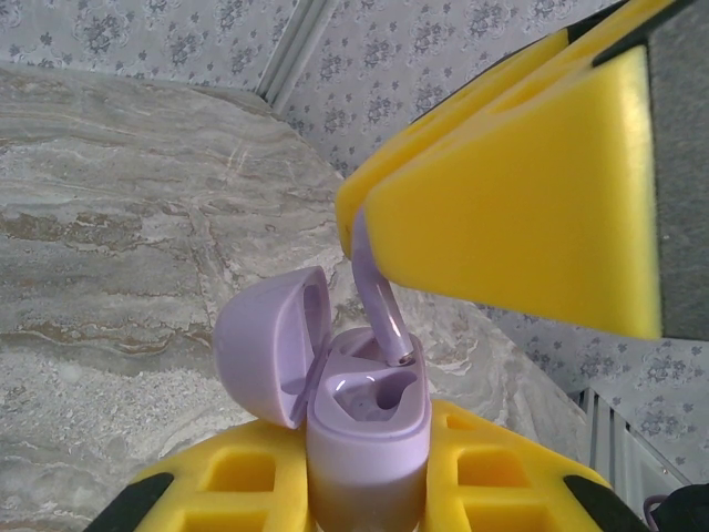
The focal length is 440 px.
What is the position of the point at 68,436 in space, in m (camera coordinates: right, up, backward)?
(-0.158, -0.094, -0.239)

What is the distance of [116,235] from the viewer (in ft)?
1.160

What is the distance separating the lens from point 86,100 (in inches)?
17.83

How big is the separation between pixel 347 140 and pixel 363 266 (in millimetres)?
719

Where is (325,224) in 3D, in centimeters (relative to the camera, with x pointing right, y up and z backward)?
(-3.5, 5.3, -55.5)

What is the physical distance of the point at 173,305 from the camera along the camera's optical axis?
339 mm

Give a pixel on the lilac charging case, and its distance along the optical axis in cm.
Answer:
[366, 438], 5.9 cm

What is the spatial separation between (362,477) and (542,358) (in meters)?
0.694

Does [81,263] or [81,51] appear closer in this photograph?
[81,263]

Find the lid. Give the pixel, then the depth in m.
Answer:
(266, 344), 0.063 m

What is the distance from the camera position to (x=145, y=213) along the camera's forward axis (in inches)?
15.36

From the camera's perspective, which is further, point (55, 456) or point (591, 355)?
point (591, 355)

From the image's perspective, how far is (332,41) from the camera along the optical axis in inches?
28.61

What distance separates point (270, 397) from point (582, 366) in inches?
27.42

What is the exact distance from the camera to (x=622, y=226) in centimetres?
4.2

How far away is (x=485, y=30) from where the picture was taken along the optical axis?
0.601 meters

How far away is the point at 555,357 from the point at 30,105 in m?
0.727

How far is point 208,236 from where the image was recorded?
415mm

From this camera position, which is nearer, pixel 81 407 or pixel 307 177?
pixel 81 407
